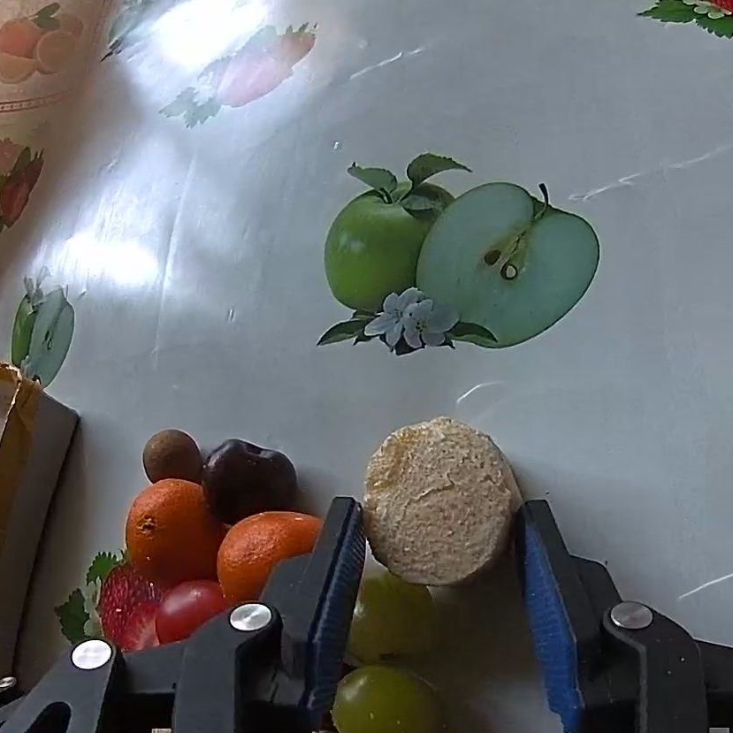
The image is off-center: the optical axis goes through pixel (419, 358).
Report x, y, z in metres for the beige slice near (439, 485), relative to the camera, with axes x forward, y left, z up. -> [0.117, -0.001, -0.024]
